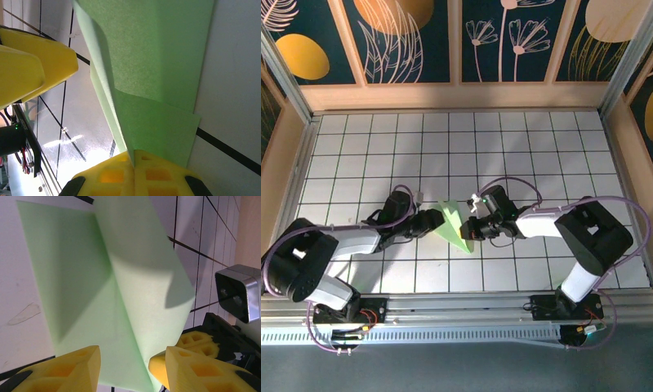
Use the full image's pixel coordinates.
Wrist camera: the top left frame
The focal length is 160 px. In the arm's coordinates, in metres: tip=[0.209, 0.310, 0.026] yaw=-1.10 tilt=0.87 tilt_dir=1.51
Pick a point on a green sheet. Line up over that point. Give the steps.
Green sheet: at (163, 73)
Where the gripper would land: (147, 153)
Offset right in the image ≈ 0.012 m
Offset up in the image ≈ 0.049 m
Image right, in the arm's axes = (cos(yaw), sin(yaw)) = (cos(-1.10), sin(-1.10)) = (0.454, -0.891)
Image up, in the arm's axes = (-sin(yaw), cos(yaw)) = (0.891, 0.454)
Move = offset right * image right + offset up * image up = 0.012 * (0.454, -0.891) + 0.049 * (0.891, 0.454) = (0.049, 0.012) m
Goal = tip + move = (0.209, 0.310) + (0.049, 0.012) = (0.258, 0.322) m
Length of the move = sqrt(0.049^2 + 0.012^2) = 0.050 m
Lined up before the move (within 0.02 m)? 0.050 >= 0.02, so no
